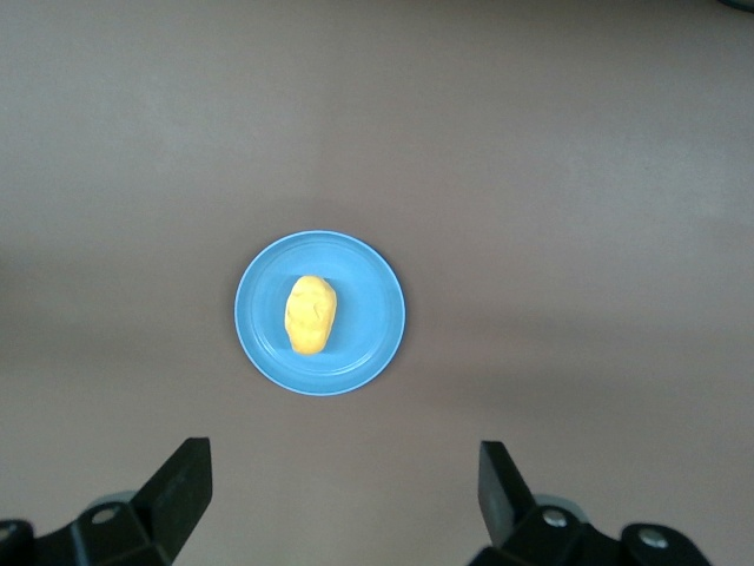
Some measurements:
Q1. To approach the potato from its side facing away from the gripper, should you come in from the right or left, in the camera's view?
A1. Left

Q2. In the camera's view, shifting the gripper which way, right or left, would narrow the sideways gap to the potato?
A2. Left

